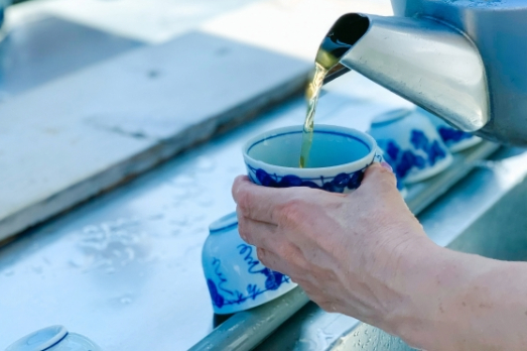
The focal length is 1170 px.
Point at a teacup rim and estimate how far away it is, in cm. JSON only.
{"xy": [319, 128], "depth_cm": 76.0}
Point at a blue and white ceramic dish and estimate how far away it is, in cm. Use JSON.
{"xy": [323, 158], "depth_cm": 76.8}
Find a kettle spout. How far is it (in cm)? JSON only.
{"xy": [417, 65], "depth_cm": 75.1}
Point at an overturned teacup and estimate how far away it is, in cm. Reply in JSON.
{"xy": [237, 270], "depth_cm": 78.2}
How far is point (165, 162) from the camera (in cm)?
103.3
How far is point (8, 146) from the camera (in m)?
1.024
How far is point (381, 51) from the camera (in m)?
0.735
